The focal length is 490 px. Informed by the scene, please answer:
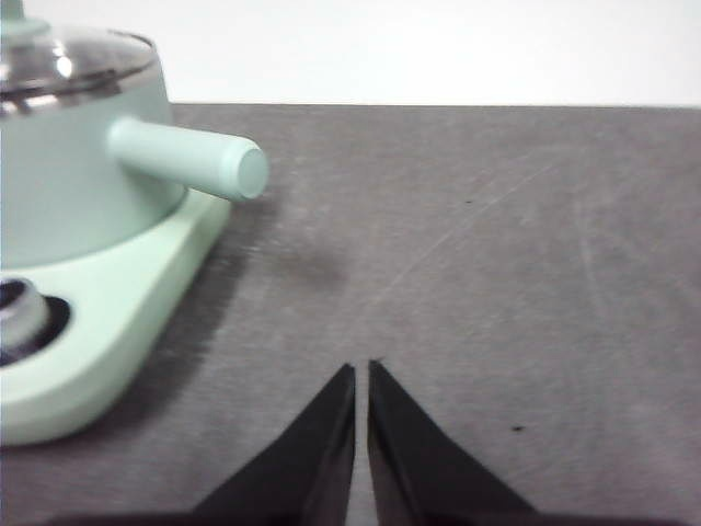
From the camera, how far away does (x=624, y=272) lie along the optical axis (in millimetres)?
352

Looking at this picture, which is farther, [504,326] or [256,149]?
[504,326]

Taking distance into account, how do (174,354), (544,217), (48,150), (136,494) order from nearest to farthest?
(136,494) → (48,150) → (174,354) → (544,217)

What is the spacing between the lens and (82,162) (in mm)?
255

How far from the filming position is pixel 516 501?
0.225ft

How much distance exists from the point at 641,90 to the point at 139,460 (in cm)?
70.6

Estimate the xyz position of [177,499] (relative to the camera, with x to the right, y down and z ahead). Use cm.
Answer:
(-7.9, 10.4, 21.7)

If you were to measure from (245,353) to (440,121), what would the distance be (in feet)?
1.45

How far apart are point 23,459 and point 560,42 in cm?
67.9

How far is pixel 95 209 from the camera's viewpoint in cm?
26.9

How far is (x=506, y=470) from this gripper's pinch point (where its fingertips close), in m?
0.14

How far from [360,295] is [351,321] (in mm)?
28

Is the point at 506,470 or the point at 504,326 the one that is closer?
the point at 506,470

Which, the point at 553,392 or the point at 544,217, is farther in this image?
the point at 544,217

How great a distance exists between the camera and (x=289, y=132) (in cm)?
60.0

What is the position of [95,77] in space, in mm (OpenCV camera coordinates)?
(-132, -92, 248)

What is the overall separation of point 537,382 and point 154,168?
23.3cm

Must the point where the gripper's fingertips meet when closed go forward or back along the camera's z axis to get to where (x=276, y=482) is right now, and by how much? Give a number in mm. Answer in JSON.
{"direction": "back", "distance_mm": 50}

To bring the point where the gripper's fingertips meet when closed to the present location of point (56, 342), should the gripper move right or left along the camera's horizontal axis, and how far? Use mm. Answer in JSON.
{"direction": "left", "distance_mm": 136}

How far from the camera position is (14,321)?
21.3 cm

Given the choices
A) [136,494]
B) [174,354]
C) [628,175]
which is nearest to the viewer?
[136,494]

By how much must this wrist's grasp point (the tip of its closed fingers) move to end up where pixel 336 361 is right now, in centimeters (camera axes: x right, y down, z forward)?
(-1.4, 2.8, 16.1)

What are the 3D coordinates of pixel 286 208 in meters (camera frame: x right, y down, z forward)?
(-0.065, -0.047, 0.438)

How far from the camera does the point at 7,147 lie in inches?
9.24

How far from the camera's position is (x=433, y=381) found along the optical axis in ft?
0.89

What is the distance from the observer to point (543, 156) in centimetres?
52.8

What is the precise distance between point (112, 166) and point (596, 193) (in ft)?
1.30
